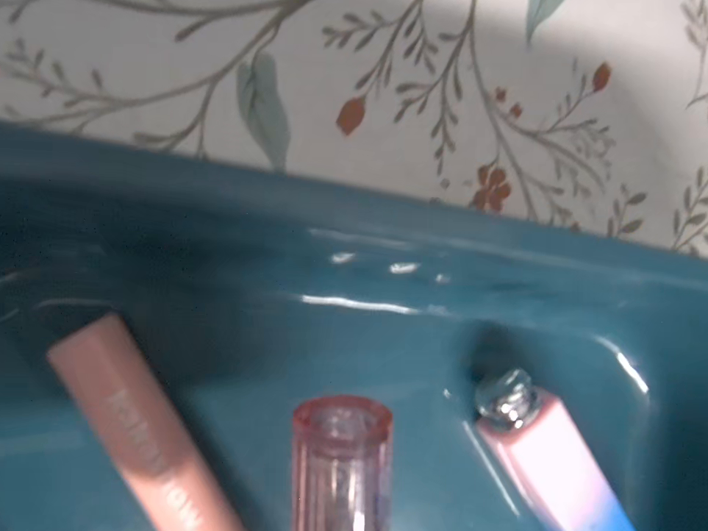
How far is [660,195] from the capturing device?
0.175 metres

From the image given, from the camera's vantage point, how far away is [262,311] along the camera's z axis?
4.95 inches

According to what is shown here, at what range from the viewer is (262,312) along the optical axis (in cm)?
12.6

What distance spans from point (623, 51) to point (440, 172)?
7.4cm

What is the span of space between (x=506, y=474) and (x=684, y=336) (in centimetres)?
6.1

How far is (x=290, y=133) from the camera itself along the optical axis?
13.4 cm

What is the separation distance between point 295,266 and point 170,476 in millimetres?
54

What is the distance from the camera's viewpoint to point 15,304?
4.25 inches

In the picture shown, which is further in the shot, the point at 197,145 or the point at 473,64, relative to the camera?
the point at 473,64

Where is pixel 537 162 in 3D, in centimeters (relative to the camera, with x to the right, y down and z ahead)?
(5.6, -2.9, 15.9)

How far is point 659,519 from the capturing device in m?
0.156

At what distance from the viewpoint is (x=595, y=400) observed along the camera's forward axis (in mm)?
159

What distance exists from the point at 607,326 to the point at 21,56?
0.170m

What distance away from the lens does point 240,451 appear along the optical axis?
0.125 m

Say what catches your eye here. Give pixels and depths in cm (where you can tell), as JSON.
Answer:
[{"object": "pink-and-blue stick", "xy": [565, 498], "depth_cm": 13.3}, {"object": "pale pink tube", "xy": [155, 468], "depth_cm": 10.6}, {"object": "clear pink lipstick", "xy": [340, 483]}]

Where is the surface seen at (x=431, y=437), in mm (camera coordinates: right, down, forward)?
(23, 48, 143)

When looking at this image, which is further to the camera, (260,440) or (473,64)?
(473,64)
